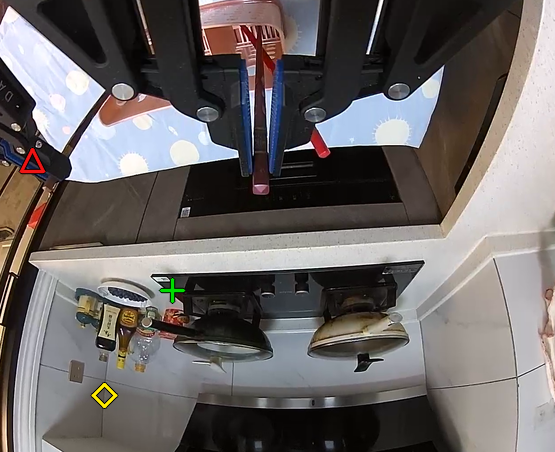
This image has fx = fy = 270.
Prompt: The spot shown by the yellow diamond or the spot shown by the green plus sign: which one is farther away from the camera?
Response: Of the spot shown by the yellow diamond and the spot shown by the green plus sign, the more remote from the camera is the spot shown by the yellow diamond.

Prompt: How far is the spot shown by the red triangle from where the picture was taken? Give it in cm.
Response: From the viewpoint of this photo, the spot shown by the red triangle is 12.3cm away.

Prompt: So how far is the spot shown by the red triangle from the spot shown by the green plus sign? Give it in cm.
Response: The distance from the spot shown by the red triangle to the spot shown by the green plus sign is 73.2cm.

